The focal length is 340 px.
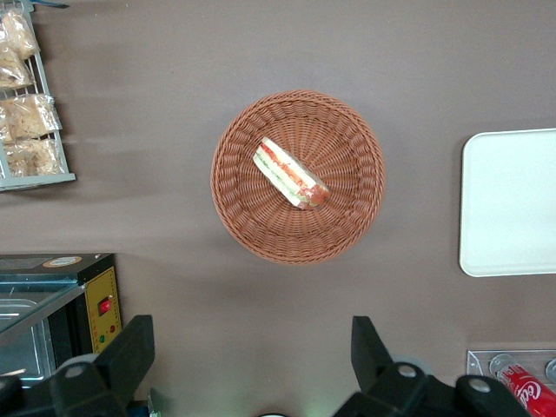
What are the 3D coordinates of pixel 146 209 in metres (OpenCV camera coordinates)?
(-0.257, -0.006, 0.645)

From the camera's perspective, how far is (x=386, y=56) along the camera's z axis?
578mm

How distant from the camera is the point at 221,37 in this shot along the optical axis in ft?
1.917

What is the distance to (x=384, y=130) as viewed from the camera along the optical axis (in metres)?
0.599

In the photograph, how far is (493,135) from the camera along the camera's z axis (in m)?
0.589

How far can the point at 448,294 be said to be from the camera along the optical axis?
647 mm

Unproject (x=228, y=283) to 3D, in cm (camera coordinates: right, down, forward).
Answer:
(-10.3, 13.9, 66.3)

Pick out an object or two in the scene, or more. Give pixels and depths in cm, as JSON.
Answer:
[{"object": "sandwich", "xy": [291, 173], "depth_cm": 51.7}, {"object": "round reddish-brown wicker basket", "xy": [243, 217], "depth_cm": 61.4}, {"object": "cream tray", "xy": [512, 204], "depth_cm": 61.0}, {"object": "yellow panel", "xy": [95, 305], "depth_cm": 59.1}]

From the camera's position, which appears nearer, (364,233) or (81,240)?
(364,233)

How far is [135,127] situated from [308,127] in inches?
12.48

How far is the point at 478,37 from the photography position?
566 mm

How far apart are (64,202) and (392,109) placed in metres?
0.640

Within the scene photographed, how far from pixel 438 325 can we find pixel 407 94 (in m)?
0.443

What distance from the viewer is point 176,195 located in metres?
0.637

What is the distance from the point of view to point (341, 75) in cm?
58.6

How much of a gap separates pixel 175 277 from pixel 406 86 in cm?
55.8

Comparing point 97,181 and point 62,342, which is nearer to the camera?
point 62,342
